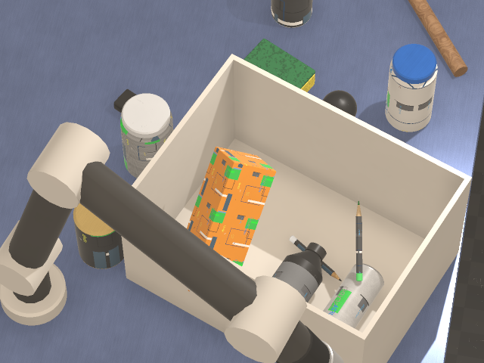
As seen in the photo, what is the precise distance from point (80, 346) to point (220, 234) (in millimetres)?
269

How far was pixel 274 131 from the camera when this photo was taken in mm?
3017

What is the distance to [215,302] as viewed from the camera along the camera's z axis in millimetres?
2497

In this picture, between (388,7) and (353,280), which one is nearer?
(353,280)

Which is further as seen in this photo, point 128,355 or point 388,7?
point 388,7

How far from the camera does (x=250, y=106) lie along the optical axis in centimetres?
299.8

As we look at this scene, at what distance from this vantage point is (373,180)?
2.963m

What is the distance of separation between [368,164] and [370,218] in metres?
0.127

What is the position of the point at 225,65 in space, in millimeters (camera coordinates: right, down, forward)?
(-24, -169, 2914)

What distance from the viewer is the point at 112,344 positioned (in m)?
2.928

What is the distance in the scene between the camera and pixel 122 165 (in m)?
3.084

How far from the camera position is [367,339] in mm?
2705

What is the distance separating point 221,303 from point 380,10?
88.9 centimetres

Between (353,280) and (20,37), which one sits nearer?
(353,280)

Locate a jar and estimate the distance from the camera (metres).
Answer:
[411, 88], 3.000 metres

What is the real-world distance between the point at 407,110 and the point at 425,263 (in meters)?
0.331

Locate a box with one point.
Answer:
[231, 202]

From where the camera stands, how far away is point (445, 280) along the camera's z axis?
9.772ft

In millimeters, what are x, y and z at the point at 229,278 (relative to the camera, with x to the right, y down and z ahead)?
(-16, 121, 2493)
